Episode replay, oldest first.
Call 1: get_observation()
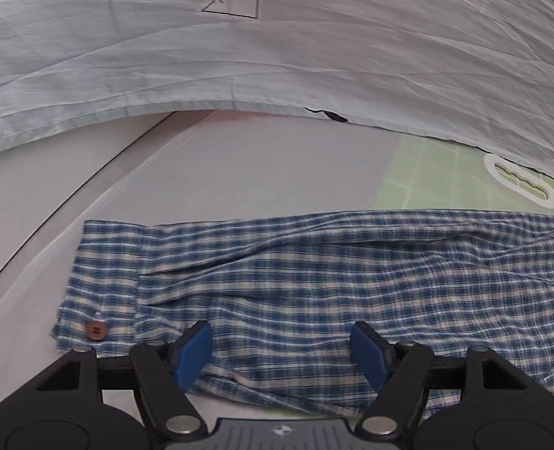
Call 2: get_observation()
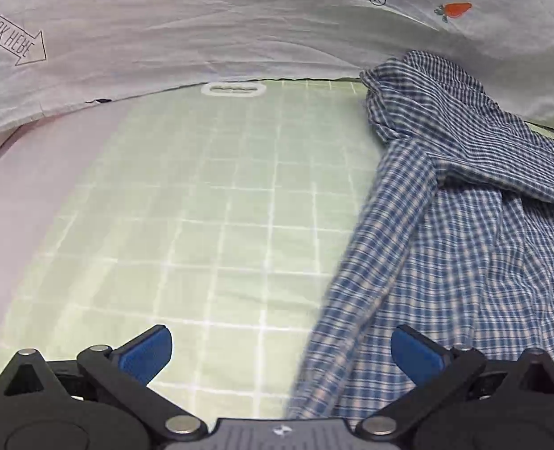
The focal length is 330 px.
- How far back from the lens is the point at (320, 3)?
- 19.0 in
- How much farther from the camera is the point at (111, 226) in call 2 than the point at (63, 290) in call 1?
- 3.5 in
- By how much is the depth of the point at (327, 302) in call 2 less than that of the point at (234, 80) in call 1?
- 3.2 in
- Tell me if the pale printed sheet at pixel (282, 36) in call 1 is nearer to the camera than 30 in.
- yes
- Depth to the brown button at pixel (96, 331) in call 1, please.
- 6.5 in
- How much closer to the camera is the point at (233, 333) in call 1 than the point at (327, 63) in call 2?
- 15.2 in
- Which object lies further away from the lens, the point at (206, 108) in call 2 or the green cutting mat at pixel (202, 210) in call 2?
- the point at (206, 108) in call 2
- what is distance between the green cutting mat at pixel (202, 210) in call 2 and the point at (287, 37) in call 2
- 15.6 in
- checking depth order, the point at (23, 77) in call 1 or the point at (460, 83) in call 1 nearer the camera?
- the point at (23, 77) in call 1
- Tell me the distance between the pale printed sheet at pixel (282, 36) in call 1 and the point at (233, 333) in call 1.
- 10.6 in
